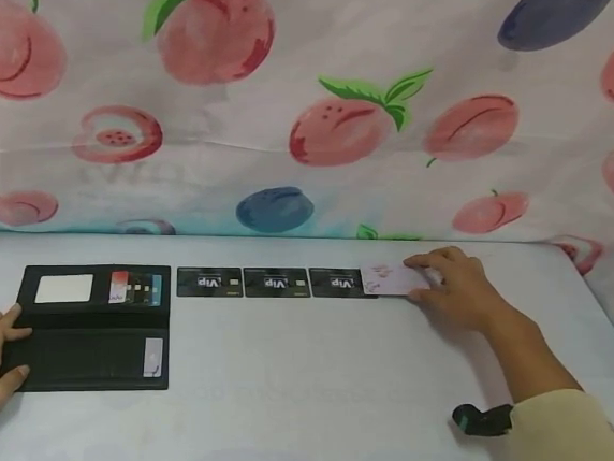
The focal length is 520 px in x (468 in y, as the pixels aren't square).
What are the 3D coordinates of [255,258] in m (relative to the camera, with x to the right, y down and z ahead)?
(-0.071, 0.043, 0.704)

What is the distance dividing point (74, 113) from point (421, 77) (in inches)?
13.11

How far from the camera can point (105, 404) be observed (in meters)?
0.509

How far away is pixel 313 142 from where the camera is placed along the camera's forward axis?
1.865 ft

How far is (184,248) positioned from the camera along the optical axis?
69.8 cm

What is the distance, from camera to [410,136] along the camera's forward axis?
604 millimetres

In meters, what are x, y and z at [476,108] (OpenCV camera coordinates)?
(0.175, -0.141, 0.602)

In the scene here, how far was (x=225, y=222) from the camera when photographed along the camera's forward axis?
2.276 ft

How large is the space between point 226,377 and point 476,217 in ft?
1.378

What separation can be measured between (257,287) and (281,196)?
13.3cm

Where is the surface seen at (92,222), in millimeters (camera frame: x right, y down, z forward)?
(-288, -14, 661)

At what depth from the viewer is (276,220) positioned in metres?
0.698

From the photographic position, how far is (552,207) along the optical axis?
74.3 centimetres

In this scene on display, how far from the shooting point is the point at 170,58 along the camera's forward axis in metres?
0.475

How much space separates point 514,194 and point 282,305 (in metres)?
0.337

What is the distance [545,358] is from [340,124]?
32.4cm

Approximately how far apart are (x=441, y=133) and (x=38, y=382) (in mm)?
536

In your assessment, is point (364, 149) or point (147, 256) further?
point (147, 256)

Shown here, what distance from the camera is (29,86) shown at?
44.5 centimetres
